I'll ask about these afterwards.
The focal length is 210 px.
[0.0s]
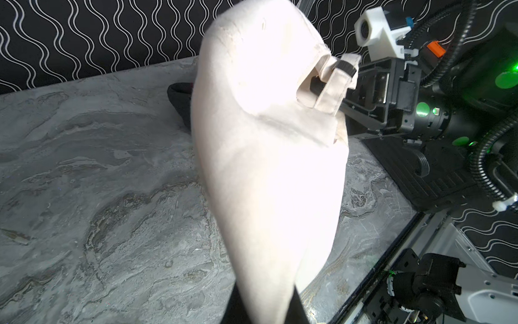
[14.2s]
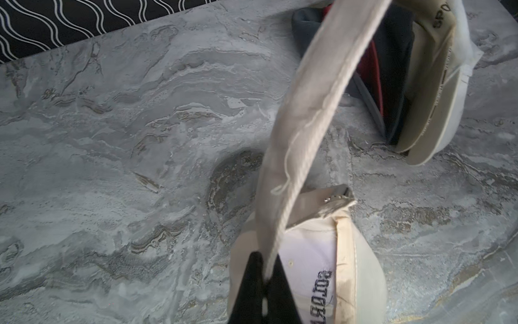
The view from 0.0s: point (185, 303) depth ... 0.380m
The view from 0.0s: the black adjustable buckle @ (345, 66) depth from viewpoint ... 0.182m
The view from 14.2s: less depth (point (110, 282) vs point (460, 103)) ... point (460, 103)
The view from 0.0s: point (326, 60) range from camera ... 0.180m
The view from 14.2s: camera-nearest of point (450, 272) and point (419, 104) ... point (419, 104)
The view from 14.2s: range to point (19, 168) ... 0.342m
